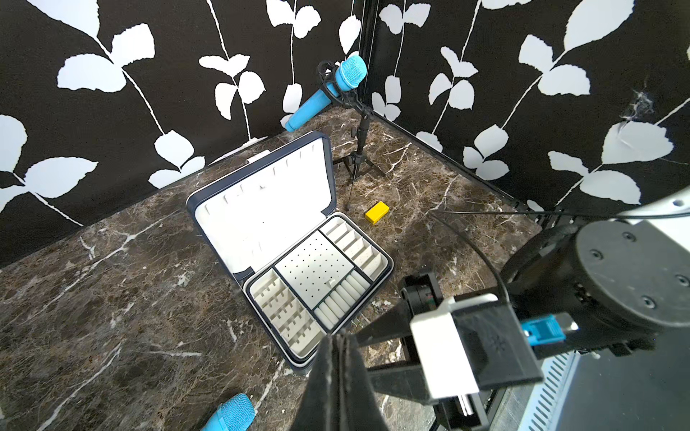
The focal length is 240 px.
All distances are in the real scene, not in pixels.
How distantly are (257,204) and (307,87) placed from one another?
52.1 cm

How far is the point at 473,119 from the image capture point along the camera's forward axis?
27.92 inches

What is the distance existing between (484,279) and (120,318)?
707mm

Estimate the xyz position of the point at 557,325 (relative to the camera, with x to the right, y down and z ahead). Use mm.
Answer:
(108, 54, 119)

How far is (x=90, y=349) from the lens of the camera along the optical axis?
1.301 feet

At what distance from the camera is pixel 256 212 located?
39.7 centimetres

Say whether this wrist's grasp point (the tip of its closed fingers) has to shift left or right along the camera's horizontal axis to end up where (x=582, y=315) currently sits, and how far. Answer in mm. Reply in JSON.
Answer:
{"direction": "right", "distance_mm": 130}

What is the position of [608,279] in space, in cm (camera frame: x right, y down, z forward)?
(14.2, 3.5, 12.6)

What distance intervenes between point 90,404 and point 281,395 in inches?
10.96

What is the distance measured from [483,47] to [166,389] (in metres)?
0.937

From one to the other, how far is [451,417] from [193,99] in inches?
26.79

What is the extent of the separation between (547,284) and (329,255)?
1.122 ft

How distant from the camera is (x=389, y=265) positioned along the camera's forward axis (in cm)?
44.3

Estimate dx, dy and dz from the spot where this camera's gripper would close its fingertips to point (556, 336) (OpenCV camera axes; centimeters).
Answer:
(10.7, 0.8, 2.3)

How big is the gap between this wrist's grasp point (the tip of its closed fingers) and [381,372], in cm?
9.5

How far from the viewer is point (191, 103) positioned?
0.562m

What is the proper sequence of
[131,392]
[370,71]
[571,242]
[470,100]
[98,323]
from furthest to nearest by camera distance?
1. [370,71]
2. [470,100]
3. [98,323]
4. [131,392]
5. [571,242]

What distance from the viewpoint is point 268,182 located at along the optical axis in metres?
0.383

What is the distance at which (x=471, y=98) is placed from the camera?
68.7 centimetres

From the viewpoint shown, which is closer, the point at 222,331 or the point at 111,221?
the point at 222,331

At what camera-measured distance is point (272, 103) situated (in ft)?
2.334

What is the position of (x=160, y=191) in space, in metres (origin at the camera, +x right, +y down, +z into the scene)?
(-0.436, -0.039, 0.592)

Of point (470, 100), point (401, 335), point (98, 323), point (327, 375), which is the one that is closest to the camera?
point (327, 375)

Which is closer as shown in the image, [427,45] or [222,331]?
[222,331]

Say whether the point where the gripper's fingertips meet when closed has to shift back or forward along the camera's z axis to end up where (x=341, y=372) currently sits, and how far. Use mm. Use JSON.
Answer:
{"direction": "back", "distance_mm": 23}

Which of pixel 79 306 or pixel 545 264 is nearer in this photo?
pixel 545 264

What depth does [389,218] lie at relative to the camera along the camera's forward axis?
1.961 feet
